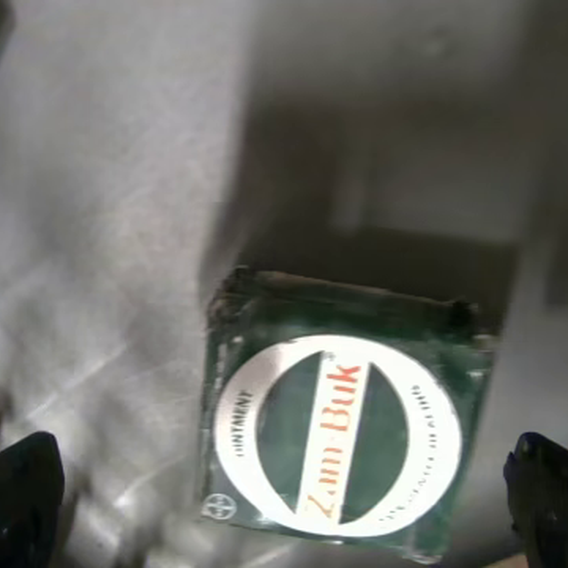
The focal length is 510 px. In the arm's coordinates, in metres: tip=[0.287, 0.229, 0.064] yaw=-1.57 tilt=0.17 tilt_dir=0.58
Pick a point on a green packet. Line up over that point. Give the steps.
Green packet: at (347, 365)
Spot straight below the gripper: (282, 423)
Error right in the image: about 0.013 m
Error up in the image: about 0.015 m
Image right, in the arm's axes = (cos(yaw), sin(yaw)) = (cos(-1.57), sin(-1.57)) = (0.001, -1.000)
Image up, in the arm's axes = (-sin(yaw), cos(yaw)) = (1.000, 0.001)
Move = error right * image right + error up * image up = 0.013 * (0.001, -1.000) + 0.015 * (1.000, 0.001) = (0.015, -0.013) m
Target = tip + move = (0.287, 0.229) + (0.015, -0.013) = (0.302, 0.216) m
Distance to move = sqrt(0.015^2 + (-0.013)^2) = 0.01985 m
Lined up already (within 0.02 m)? 0.01985 < 0.02, so yes
